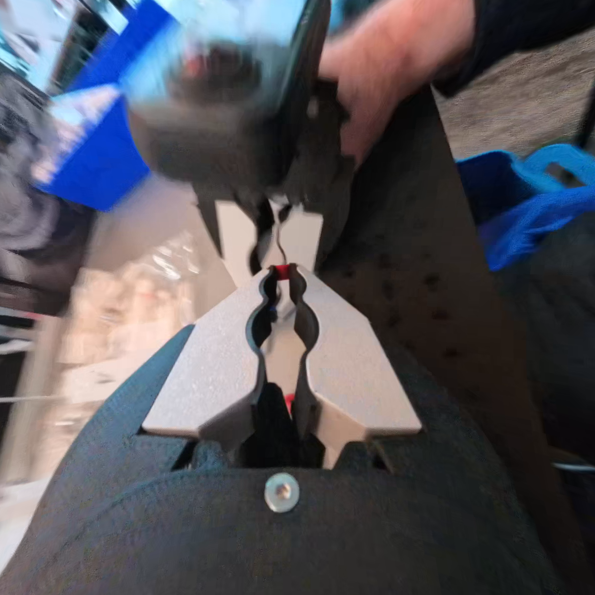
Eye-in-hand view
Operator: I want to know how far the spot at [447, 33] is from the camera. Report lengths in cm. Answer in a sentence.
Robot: The spot at [447, 33] lies at roughly 17.0 cm from the camera.
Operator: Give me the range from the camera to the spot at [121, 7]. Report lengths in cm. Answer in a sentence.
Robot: The estimated depth of the spot at [121, 7] from the camera is 104.6 cm.
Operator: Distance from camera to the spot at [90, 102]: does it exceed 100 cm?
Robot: No.
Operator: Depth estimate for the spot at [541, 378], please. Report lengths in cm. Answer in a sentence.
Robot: Relative to the camera, the spot at [541, 378] sits at a depth of 26.3 cm.
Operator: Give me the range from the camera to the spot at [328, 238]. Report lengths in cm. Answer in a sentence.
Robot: Seen from the camera, the spot at [328, 238] lies at a depth of 17.2 cm.
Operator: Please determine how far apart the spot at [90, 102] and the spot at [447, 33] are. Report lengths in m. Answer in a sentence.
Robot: A string stretched from the spot at [90, 102] to the spot at [447, 33] would measure 0.534 m.
